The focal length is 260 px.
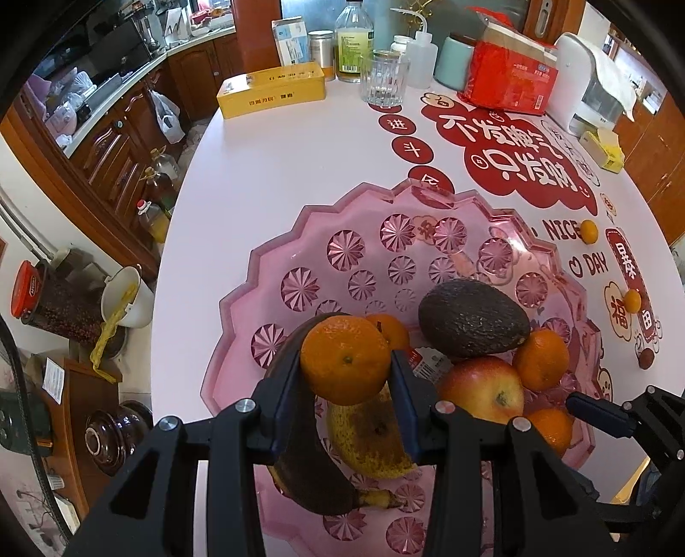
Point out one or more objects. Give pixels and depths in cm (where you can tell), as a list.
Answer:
- pink glass plate (273, 257)
- banana (308, 463): 11.2 cm

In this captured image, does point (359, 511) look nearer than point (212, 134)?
Yes

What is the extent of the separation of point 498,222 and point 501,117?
0.41m

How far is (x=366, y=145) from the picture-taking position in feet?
0.99

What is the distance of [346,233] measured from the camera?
183mm

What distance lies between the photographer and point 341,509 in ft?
0.36

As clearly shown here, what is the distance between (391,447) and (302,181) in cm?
26.6

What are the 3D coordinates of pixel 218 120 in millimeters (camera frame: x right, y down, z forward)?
(-214, -297, 352)

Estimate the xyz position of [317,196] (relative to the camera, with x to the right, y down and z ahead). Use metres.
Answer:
(-0.024, -0.099, 0.265)

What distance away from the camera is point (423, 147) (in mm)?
305

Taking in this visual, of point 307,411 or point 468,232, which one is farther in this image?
point 468,232

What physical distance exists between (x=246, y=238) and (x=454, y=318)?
19.9 centimetres

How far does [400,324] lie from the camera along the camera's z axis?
175 millimetres

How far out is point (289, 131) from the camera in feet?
1.05

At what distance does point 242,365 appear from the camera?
0.14 m

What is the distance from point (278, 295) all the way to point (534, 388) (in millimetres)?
190

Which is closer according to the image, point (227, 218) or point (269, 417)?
point (269, 417)

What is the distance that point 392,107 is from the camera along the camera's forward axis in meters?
0.35
